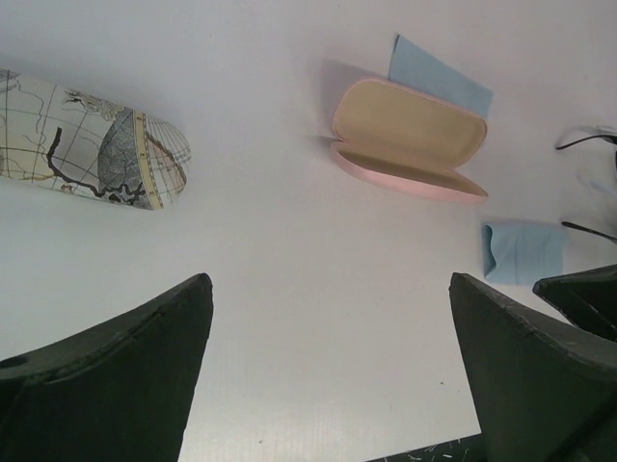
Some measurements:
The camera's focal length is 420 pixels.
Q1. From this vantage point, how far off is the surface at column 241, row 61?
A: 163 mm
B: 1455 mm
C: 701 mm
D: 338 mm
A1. D: 338 mm

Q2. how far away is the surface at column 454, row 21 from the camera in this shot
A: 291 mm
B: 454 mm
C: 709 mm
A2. B: 454 mm

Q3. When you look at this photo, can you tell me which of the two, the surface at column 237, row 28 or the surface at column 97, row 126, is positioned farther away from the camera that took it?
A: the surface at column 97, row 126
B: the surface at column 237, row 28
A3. B: the surface at column 237, row 28

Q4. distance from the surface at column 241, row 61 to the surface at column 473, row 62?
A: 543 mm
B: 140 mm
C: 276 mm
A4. C: 276 mm

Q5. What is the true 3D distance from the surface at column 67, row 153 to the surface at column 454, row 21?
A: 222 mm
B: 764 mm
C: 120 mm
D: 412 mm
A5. D: 412 mm

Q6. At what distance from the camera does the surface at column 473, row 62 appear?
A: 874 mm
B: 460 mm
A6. B: 460 mm

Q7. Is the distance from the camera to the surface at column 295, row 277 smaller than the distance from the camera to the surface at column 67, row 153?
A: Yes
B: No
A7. B: No

